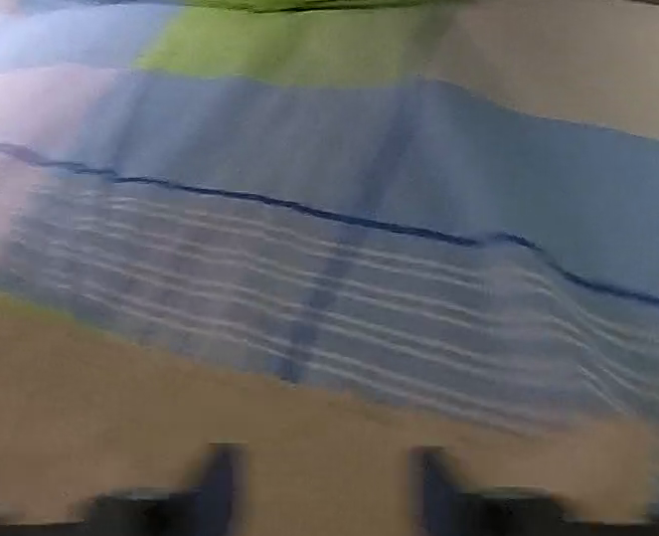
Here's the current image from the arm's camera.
(1) camera to the point at (539, 69) longer than camera to the point at (585, 456)?
Solution: Yes.
(2) Which one is closer up, the point at (158, 145) or the point at (651, 27)?
Solution: I'd say the point at (651, 27).
(3) Pick the nearer of the point at (188, 44) and the point at (587, 196).
Solution: The point at (587, 196), I think.
(4) Based on this photo, what's the distance between the point at (651, 27) and the point at (587, 196)?
Solution: Somewhere around 9 cm.
(5) Looking at this photo, what's the depth of the point at (440, 148)?
Solution: About 27 cm.
(6) how far apart the point at (188, 44) and the point at (539, 69)
Solution: Just about 18 cm.
